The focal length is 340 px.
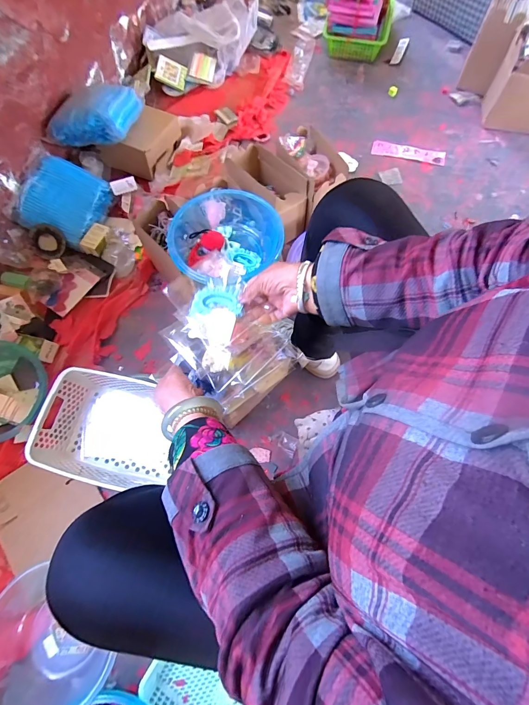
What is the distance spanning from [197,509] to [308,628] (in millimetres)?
130

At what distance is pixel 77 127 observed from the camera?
0.91 metres

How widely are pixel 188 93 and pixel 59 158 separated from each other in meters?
0.59

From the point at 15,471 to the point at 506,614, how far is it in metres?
0.90

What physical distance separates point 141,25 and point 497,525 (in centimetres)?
178.8

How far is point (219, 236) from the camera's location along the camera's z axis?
0.73 metres

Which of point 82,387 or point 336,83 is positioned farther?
point 336,83

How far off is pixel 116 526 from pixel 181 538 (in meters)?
0.09

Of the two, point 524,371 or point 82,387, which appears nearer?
point 524,371

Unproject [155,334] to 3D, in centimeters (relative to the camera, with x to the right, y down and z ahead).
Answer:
(-29.1, -4.8, 90.1)

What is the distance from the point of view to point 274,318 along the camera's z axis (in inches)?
20.27

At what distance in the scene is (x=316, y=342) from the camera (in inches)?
28.53

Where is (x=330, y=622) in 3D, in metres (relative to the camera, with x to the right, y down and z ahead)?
(0.041, 0.166, 0.207)

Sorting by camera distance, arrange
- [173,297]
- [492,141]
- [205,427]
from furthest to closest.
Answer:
[492,141] → [173,297] → [205,427]

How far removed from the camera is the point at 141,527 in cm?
35.9

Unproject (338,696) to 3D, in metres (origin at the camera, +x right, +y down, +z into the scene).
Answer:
(0.037, 0.172, 0.168)

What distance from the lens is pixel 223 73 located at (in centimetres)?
128.1

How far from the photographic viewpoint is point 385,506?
0.651 ft

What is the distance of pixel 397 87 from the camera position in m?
1.24

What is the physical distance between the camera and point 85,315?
34.98 inches

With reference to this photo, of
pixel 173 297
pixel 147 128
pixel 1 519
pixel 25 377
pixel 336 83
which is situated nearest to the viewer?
pixel 173 297

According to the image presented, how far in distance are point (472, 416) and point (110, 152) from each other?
3.998 ft
